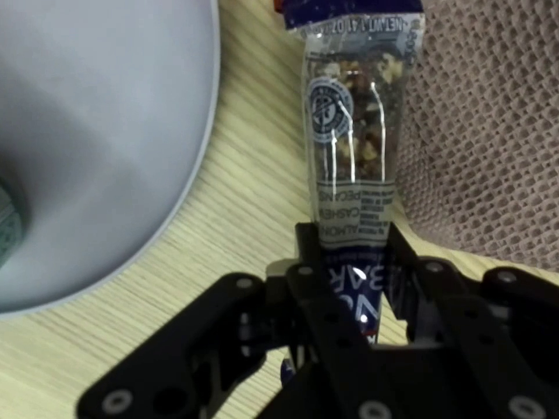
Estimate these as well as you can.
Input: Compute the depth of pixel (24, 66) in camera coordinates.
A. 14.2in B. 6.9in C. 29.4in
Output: B.
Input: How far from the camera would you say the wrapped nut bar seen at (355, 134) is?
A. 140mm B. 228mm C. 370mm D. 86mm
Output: A.
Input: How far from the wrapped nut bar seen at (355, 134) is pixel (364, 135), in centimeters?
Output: 0.3cm
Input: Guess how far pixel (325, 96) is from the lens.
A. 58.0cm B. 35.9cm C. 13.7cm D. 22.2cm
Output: C.
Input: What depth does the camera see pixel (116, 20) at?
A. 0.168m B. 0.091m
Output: A.
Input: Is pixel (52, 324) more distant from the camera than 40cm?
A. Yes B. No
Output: B.
